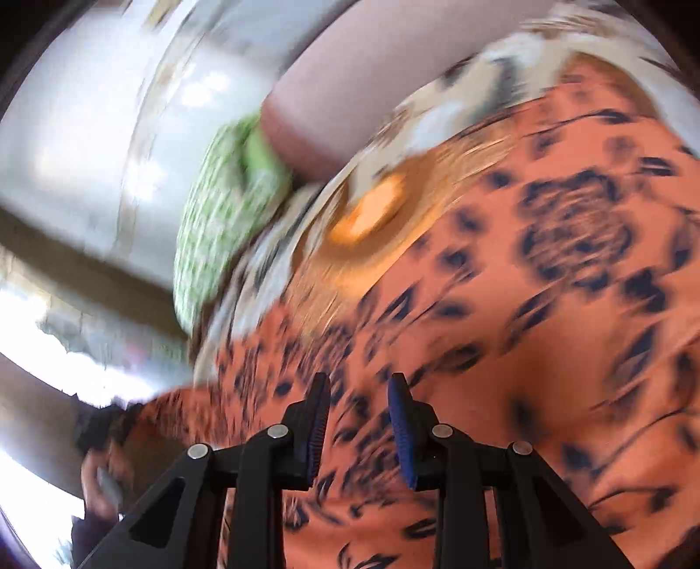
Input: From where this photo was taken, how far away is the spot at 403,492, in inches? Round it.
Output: It's about 5 in away.
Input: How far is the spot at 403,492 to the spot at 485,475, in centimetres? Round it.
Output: Somewhere around 7 cm.
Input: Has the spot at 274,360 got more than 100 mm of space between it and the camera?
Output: Yes
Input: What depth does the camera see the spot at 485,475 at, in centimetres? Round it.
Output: That's 6 cm.
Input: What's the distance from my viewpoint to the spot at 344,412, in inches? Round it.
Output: 7 in or so.
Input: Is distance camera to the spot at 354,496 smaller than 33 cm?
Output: Yes
